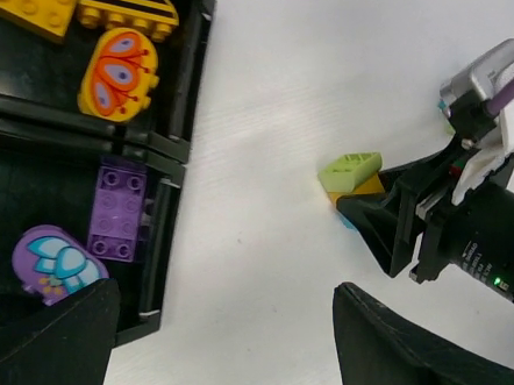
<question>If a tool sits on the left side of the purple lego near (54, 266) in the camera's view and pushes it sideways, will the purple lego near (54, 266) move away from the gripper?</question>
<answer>No</answer>
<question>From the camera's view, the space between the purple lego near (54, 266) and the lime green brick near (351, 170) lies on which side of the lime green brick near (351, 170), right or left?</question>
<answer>Left</answer>
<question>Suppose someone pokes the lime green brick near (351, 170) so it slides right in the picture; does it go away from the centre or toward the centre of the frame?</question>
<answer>Away from the centre</answer>
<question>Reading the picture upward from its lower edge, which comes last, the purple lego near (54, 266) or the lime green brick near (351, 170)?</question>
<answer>The lime green brick</answer>
